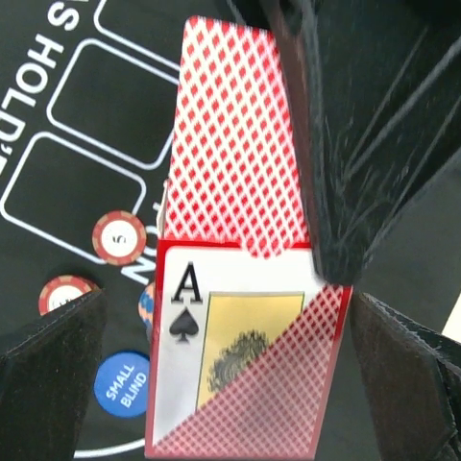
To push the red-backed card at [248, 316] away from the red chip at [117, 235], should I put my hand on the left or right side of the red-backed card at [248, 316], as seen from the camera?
left
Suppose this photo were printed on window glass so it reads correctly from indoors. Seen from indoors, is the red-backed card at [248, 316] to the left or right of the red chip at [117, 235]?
right
